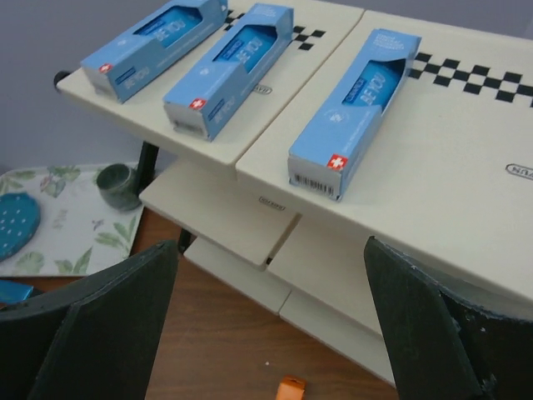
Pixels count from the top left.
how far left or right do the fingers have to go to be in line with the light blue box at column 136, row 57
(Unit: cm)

Left by 12.2 centimetres

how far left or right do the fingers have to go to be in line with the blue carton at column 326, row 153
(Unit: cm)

Right by 3.3 centimetres

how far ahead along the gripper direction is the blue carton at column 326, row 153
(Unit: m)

0.068 metres

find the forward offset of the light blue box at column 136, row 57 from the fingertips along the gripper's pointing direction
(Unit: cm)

20.7 centimetres

